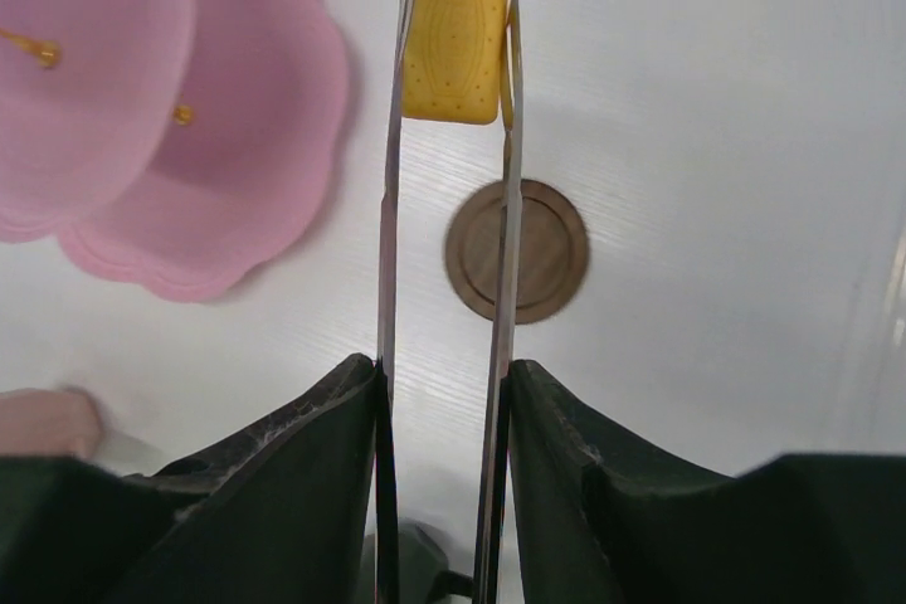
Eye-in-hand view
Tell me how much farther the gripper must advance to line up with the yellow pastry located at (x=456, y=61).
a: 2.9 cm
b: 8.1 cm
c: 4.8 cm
b
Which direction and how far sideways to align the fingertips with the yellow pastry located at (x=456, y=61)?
Right by 0.4 cm.
